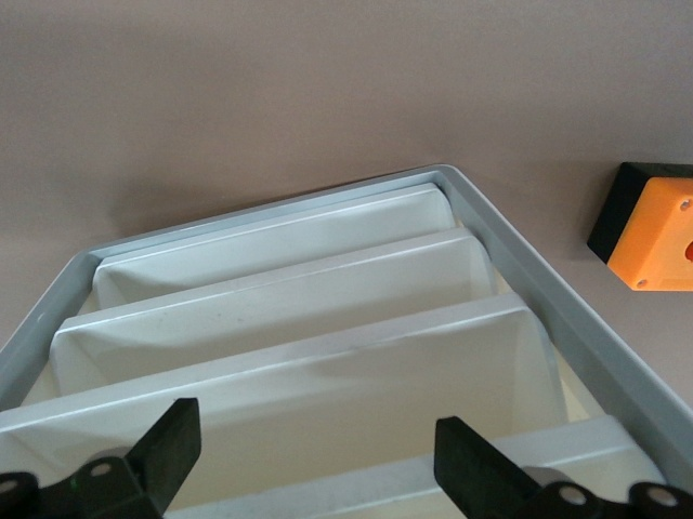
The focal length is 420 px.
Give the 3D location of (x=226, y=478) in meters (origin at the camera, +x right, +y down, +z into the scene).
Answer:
(-0.063, 0.110, 0.214)

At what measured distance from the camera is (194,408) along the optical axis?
0.145m

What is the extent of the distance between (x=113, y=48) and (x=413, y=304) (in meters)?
0.241

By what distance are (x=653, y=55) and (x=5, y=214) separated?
0.468 metres

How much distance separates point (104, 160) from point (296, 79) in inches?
5.73

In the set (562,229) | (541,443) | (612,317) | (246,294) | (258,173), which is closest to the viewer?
(541,443)

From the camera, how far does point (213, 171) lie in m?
0.301

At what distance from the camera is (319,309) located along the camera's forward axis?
0.258 metres

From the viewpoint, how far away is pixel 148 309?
24.8 centimetres

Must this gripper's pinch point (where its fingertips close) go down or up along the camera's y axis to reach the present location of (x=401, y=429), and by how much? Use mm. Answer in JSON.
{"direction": "down", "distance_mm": 21}

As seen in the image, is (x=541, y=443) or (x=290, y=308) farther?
(x=290, y=308)

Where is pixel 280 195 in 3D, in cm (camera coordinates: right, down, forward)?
(-5.2, -5.2, 31.6)

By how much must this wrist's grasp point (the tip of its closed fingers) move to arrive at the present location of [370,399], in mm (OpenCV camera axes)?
(20, 2, 36)

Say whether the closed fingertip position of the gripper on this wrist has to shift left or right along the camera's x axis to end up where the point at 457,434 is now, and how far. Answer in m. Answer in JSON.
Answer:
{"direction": "right", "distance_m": 0.043}

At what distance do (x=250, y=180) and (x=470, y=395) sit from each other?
0.209 m

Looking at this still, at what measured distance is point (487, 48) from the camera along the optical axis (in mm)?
268

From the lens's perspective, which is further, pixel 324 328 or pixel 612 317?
pixel 612 317

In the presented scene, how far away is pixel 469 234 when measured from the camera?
0.242 meters

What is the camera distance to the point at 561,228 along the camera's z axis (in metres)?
0.349

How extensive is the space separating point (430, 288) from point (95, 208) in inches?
9.84

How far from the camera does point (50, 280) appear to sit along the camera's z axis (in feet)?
1.119

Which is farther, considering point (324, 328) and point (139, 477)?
point (324, 328)

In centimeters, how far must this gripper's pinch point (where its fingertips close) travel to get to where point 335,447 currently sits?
5.6

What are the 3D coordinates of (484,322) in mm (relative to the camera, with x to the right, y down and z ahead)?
(61, 26, 189)

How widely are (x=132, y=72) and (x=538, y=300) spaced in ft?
0.886

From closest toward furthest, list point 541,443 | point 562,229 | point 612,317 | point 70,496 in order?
point 70,496
point 541,443
point 562,229
point 612,317

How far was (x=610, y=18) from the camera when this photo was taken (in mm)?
264
